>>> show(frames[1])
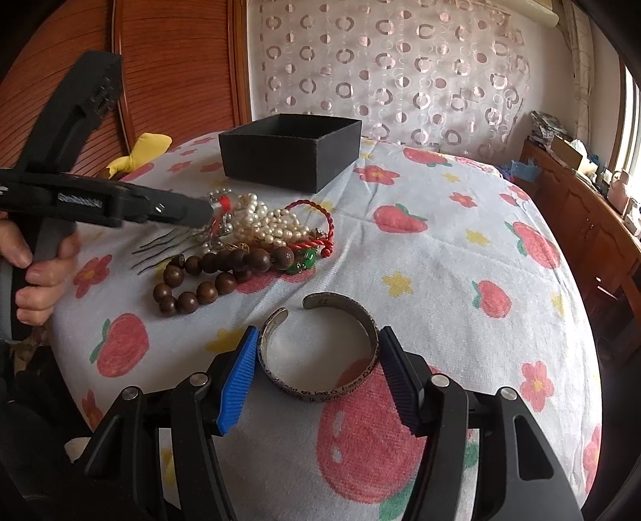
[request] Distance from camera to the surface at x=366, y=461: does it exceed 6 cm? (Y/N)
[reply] Y
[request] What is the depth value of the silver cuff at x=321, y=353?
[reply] 12.2 cm
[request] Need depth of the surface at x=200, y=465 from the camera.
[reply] 3.9 cm
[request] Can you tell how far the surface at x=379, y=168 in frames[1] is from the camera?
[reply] 29.3 cm
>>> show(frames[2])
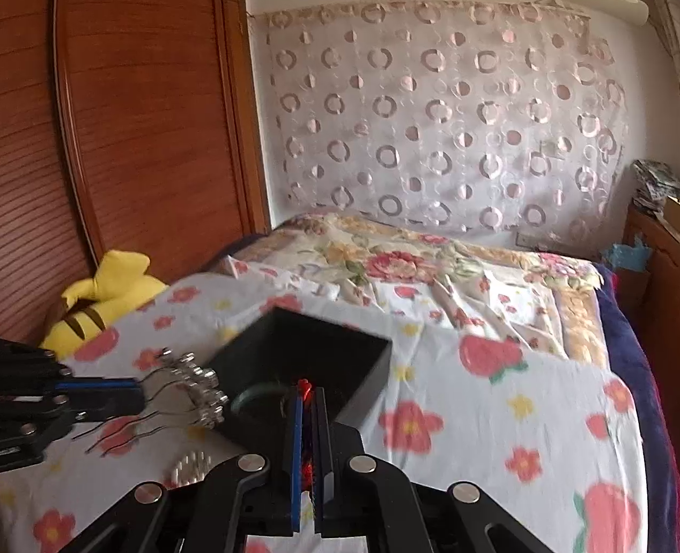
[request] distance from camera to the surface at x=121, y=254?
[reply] 62.9 cm
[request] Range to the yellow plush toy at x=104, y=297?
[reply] 63.0 cm
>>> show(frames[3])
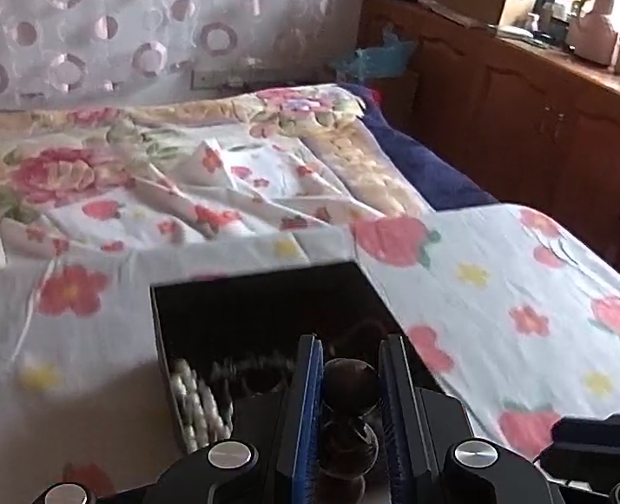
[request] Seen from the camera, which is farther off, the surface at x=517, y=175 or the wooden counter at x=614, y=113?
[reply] the surface at x=517, y=175
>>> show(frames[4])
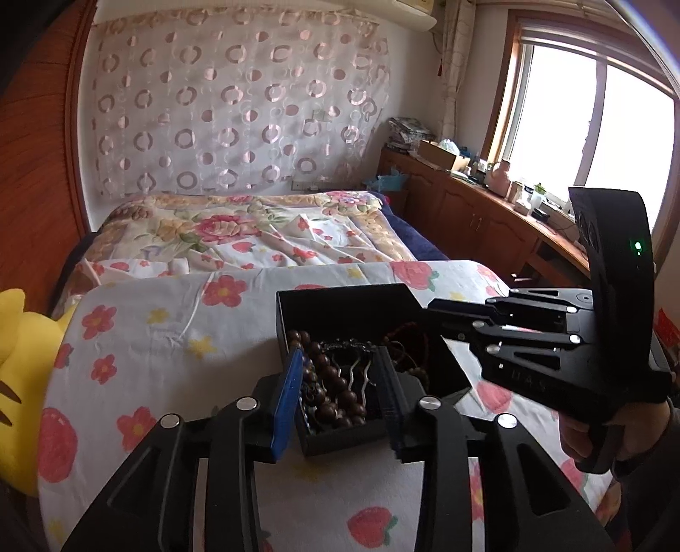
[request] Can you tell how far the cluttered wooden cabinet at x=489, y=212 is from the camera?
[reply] 126.9 cm
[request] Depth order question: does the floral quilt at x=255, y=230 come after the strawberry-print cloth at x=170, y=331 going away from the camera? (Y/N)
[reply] Y
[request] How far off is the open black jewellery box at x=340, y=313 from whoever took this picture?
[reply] 24.5 cm
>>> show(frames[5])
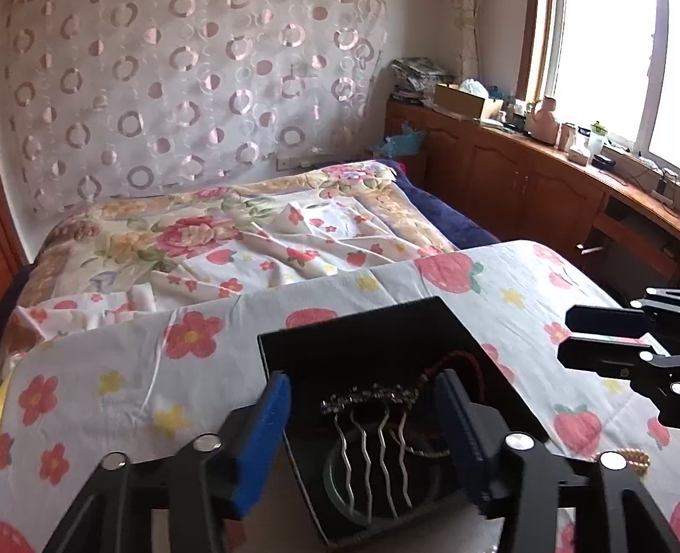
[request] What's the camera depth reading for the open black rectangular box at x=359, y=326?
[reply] 21.3 cm
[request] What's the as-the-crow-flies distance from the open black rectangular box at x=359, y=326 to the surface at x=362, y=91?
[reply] 205.8 cm
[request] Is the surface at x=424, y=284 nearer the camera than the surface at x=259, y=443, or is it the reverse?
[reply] the surface at x=259, y=443
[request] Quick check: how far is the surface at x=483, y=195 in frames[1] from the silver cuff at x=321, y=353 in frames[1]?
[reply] 29.1 cm
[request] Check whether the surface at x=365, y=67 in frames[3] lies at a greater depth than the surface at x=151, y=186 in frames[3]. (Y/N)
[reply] Y
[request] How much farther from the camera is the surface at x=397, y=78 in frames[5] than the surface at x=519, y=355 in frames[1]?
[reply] 180.8 cm
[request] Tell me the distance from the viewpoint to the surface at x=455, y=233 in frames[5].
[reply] 100.3 cm
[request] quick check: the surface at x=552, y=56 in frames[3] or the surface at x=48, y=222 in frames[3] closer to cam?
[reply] the surface at x=48, y=222 in frames[3]
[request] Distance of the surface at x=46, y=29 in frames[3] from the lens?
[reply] 168.2 cm
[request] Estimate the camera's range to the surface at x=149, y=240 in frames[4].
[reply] 76.0 cm
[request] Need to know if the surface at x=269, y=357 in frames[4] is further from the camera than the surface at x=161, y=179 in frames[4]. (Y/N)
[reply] N
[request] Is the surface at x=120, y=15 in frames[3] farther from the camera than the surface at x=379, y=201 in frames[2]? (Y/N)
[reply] N
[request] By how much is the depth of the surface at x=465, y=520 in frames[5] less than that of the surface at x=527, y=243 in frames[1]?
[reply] 4.3 cm
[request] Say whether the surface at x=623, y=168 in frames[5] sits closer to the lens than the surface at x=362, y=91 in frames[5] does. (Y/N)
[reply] Y
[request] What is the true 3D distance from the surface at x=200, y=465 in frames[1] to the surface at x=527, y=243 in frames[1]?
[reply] 30.4 cm
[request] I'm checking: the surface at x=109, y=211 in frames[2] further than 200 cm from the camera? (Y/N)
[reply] N
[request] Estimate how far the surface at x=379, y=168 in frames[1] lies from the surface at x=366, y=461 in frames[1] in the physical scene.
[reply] 30.6 cm
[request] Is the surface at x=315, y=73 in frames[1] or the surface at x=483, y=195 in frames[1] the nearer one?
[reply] the surface at x=483, y=195 in frames[1]
